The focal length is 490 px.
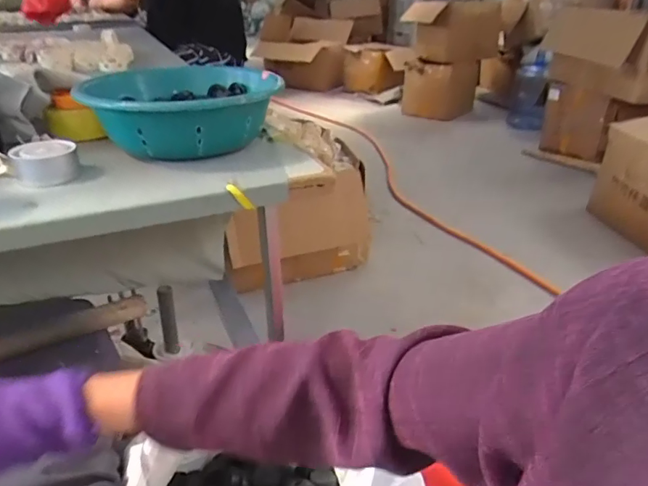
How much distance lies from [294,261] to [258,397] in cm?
118.1

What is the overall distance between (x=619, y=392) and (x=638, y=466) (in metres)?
0.030

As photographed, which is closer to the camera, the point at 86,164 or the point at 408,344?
the point at 408,344

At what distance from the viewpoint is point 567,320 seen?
244 mm

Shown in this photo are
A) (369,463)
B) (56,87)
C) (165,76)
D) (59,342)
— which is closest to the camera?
(369,463)

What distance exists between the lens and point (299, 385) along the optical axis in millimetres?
346

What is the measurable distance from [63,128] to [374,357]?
23.80 inches

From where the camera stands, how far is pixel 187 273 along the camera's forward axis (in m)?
0.718

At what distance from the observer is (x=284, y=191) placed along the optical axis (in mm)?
560

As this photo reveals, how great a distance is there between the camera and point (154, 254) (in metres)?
0.666

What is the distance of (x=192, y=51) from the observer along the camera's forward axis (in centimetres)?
187.1

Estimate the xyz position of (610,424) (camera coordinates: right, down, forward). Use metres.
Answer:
(0.126, 0.080, 0.213)

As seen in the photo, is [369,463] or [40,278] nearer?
[369,463]

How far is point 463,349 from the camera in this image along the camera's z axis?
0.296 m

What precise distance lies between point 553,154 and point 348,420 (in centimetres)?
267.7

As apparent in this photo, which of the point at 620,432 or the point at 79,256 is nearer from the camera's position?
the point at 620,432

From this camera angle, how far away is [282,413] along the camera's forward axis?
35.0cm

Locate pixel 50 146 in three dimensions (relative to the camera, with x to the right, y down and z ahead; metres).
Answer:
(-0.321, -0.114, 0.569)

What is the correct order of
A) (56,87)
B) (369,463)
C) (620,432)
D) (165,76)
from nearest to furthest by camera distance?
(620,432), (369,463), (56,87), (165,76)

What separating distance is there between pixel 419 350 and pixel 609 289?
0.127m

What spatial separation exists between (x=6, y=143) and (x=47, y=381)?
18.89 inches

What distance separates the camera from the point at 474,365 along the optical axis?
0.281 meters

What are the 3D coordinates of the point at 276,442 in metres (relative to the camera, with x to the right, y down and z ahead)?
(-0.035, 0.147, 0.357)
